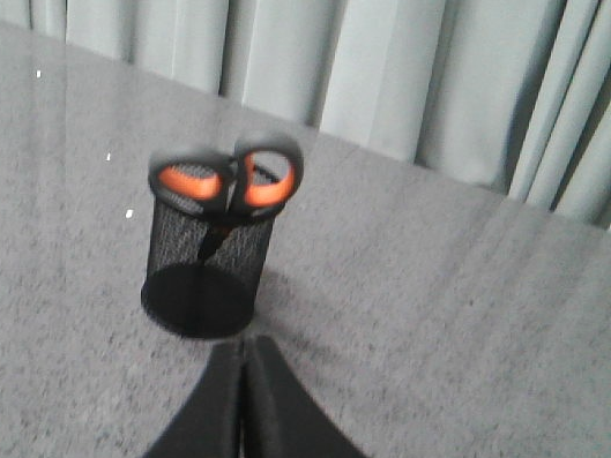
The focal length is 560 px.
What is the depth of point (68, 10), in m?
0.861
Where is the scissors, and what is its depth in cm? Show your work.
Location: (235, 202)
Opposite edges: (177, 208), (288, 136)
Size in the image = sqrt((288 - 177)^2 + (208 - 136)^2) = 132 px
Real size ≈ 7.3 cm
Distance from the camera = focal length * real size / size in the image = 560 * 7.3 / 132 = 31.0 cm
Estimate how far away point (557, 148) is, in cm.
64.9
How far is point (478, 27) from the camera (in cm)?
65.9
